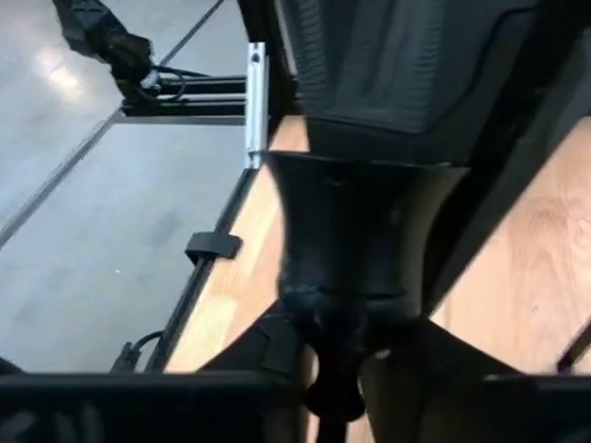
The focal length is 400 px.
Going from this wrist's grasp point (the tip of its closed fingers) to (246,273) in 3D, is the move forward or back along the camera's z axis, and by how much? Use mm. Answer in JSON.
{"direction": "forward", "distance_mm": 291}

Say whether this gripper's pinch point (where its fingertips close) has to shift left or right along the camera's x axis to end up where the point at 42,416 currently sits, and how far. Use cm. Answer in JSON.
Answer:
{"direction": "left", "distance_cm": 3.3}

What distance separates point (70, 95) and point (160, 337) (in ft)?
9.027

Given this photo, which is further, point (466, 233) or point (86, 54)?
point (86, 54)

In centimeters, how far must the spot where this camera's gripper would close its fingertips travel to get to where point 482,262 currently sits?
29.4

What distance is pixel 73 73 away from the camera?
280.9 centimetres

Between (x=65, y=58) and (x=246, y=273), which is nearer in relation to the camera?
(x=246, y=273)

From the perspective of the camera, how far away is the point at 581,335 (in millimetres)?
252

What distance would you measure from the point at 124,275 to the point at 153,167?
621 millimetres

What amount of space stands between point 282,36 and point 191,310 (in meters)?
0.350

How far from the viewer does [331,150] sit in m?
0.061

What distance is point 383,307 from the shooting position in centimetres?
6.6

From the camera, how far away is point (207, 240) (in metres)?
0.428

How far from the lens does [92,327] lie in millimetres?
1368

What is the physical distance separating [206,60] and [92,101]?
2.464 ft

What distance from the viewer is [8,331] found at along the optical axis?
1.419 m

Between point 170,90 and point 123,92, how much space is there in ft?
0.236

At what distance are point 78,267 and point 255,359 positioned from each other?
5.722 ft

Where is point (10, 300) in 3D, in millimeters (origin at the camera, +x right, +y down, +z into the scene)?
(-1103, 307, 1518)

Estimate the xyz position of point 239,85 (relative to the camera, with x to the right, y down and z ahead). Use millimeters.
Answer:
(-86, -208, 613)

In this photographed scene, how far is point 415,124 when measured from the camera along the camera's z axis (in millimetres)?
54

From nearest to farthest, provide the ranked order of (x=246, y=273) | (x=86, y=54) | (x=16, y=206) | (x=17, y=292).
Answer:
(x=246, y=273)
(x=86, y=54)
(x=17, y=292)
(x=16, y=206)

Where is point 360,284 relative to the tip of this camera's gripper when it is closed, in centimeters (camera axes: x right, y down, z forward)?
(0.1, -0.9, -4.4)

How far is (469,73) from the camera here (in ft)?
0.172

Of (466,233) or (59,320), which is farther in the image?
(59,320)

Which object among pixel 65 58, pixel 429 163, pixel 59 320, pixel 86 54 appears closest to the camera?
pixel 429 163

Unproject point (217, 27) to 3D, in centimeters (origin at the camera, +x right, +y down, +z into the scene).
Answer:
(-53.9, -133.5, 274.9)
